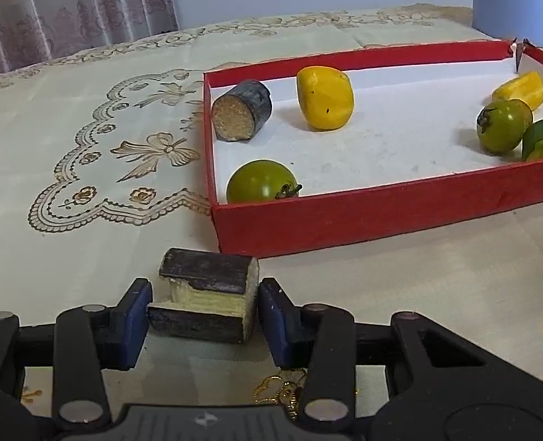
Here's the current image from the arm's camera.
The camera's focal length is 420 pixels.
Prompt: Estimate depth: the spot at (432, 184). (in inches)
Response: 7.1 inches

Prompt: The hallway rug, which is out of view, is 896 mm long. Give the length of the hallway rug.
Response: 896 mm

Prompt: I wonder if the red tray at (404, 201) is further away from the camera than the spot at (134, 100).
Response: no

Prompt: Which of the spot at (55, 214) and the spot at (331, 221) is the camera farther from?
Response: the spot at (55, 214)

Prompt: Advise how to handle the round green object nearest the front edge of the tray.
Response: Grip it gently around its sides.

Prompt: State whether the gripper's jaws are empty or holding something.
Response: The jaws are holding something.

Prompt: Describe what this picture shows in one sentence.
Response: A black robotic gripper holds a dark-skinned, pale-fleshed cut piece over a patterned tablecloth, beside a red-rimmed tray with a white base that holds a few fruit-like objects and another dark piece.

